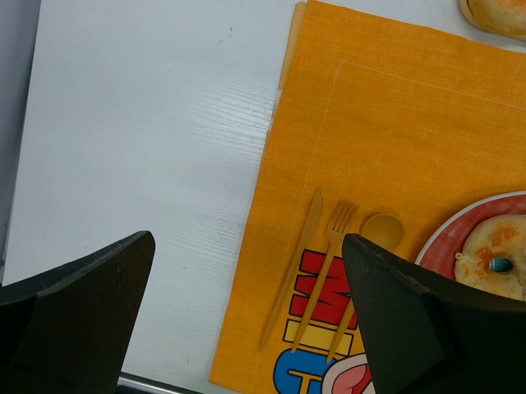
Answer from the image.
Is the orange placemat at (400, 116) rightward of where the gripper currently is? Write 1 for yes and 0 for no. 1
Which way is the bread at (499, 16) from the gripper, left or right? Right.
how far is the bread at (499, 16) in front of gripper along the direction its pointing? Approx. 8.4 in.
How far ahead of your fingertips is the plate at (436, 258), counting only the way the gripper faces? Approx. 2.9 in.
